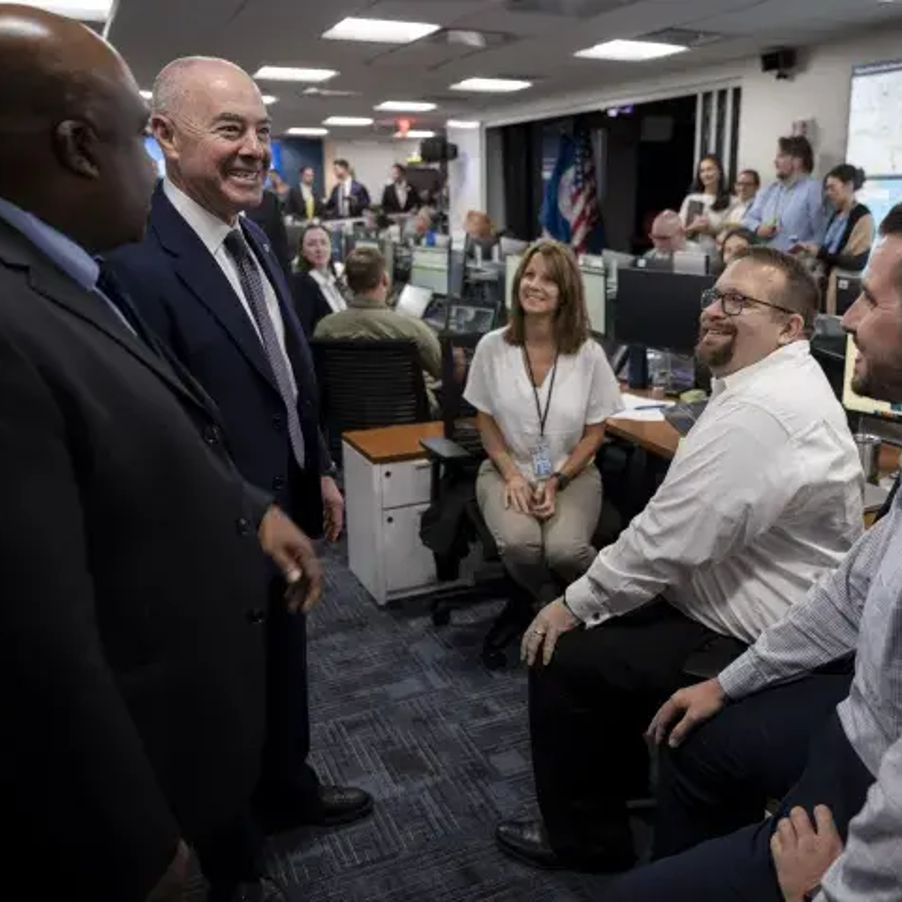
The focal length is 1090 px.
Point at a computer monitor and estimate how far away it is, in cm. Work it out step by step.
Position in the image: (658, 309)
Opposite edges: (615, 311), (701, 307)
Span in pixels = √((701 - 615)² + (311 - 307)²) = 86 px
Actual span ≈ 26.5 cm
Depth = focal length × actual span / span in pixels = 1090 × 26.5 / 86 = 335.9 cm
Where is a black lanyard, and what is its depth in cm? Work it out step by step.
Position in the image: (534, 389)
Opposite edges: (521, 342), (542, 440)
Span in pixels = √((542 - 521)² + (440 - 342)²) = 100 px
Actual span ≈ 25.1 cm
Depth = focal length × actual span / span in pixels = 1090 × 25.1 / 100 = 273.6 cm
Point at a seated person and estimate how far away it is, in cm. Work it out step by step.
Position in the image: (688, 564)
Opposite edges: (536, 863), (812, 282)
Span in pixels = √((812 - 536)² + (863 - 282)²) = 643 px
Actual span ≈ 114.4 cm
Depth = focal length × actual span / span in pixels = 1090 × 114.4 / 643 = 193.9 cm
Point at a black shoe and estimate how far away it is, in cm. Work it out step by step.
Position in the image: (320, 808)
Opposite edges: (262, 822), (373, 799)
Span in pixels = √((373 - 262)² + (822 - 799)²) = 113 px
Actual span ≈ 22.8 cm
Depth = focal length × actual span / span in pixels = 1090 × 22.8 / 113 = 219.9 cm
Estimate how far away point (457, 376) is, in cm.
292.2
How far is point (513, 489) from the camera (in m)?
2.657
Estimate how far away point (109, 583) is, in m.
1.181
